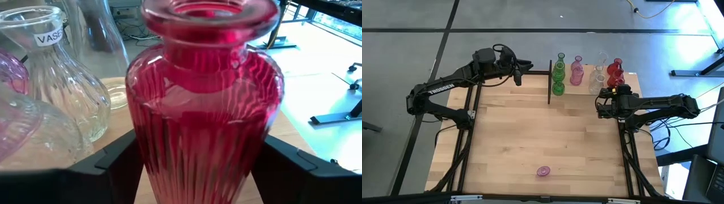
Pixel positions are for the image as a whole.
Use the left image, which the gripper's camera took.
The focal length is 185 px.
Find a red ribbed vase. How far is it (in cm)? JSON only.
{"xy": [203, 108], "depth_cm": 5.7}
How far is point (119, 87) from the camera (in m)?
0.244
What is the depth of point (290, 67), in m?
2.256
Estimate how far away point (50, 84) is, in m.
0.131
